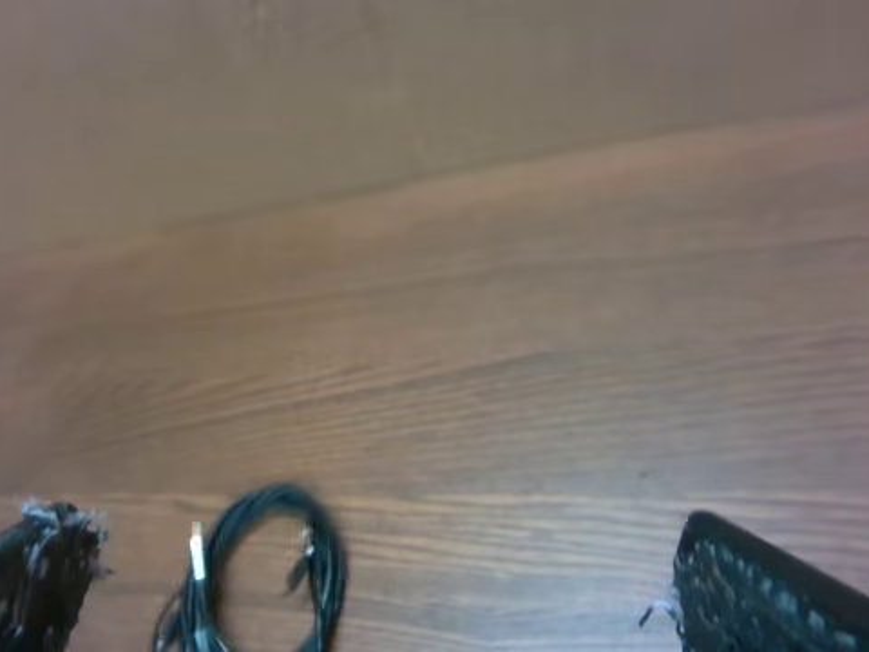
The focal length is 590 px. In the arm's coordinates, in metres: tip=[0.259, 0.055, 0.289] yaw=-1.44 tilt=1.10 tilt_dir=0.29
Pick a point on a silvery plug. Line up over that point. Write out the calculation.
Silvery plug: pixel (196, 542)
Where the gripper would land: below the picture
Gap right in the picture ≈ -0.263 m
Gap up in the picture ≈ 0.109 m
Picture right, in the arm's axes = (cos(yaw), sin(yaw)) = (cos(-1.44), sin(-1.44)) = (0.130, -0.991)
Picture up, in the arm's axes = (-sin(yaw), cos(yaw)) = (0.991, 0.130)
Move = gap right × picture right + gap up × picture up = -0.263 × (0.130, -0.991) + 0.109 × (0.991, 0.130) = (0.074, 0.275) m
Goal = tip + move = (0.259, 0.055) + (0.074, 0.275) = (0.333, 0.330) m
Length of the move = √(0.074² + 0.275²) = 0.285 m
Lined up before the move (within 0.02 m)? 0.285 ≥ 0.02, so no
